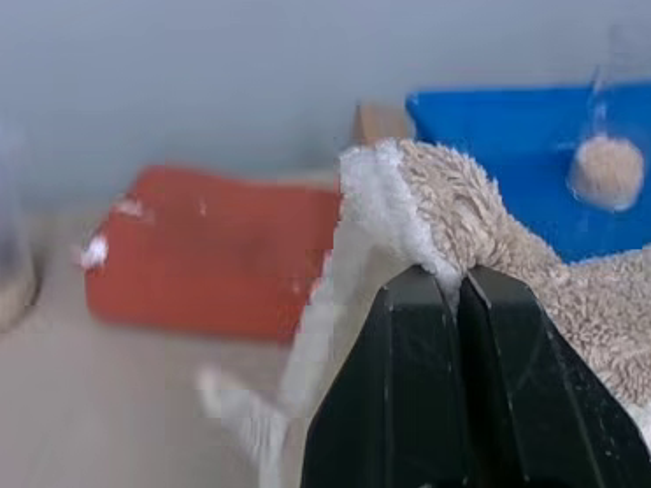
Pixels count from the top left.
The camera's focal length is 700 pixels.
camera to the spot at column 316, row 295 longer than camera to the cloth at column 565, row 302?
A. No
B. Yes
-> B.
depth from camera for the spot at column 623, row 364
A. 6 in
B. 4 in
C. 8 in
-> B.
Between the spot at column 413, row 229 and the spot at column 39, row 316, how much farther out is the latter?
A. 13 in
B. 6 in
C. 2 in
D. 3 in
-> A.
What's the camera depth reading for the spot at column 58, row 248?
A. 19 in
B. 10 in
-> A.
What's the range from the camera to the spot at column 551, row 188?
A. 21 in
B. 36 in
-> A.
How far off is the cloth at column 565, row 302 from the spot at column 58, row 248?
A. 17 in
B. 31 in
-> A.
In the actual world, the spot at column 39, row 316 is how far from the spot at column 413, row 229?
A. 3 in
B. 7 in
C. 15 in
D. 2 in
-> C.
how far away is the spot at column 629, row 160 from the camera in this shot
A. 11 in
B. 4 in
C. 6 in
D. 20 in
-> D.
